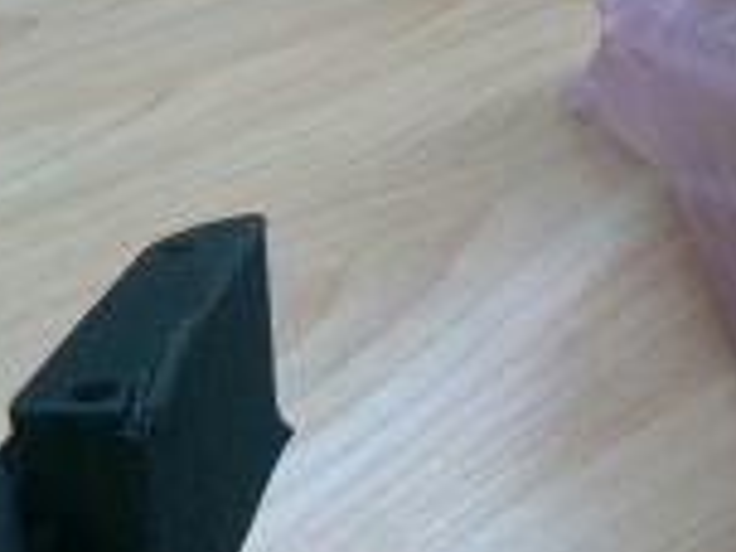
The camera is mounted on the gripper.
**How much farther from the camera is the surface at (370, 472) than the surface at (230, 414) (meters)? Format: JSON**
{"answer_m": 0.135}

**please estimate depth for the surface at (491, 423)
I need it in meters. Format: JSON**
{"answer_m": 0.238}

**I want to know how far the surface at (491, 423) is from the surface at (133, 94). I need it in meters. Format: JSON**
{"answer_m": 0.165}

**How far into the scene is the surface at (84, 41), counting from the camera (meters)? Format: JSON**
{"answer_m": 0.356}

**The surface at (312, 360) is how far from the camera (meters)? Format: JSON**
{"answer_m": 0.253}

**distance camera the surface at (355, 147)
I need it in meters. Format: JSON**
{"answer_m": 0.314}

